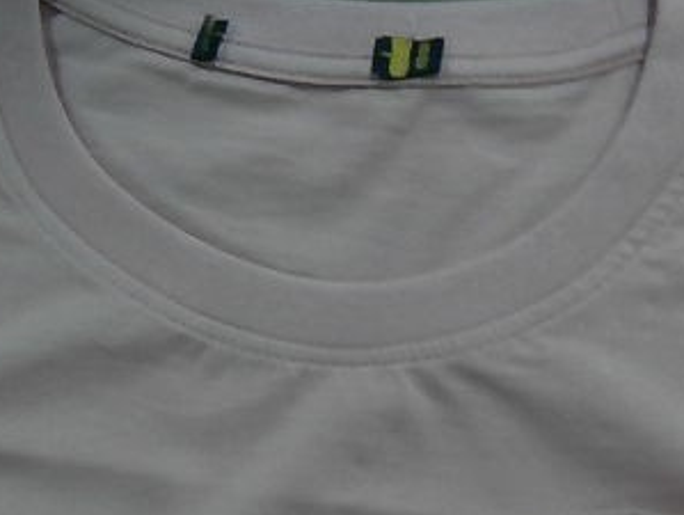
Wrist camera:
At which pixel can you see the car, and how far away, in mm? I don't see the car anywhere in the frame.
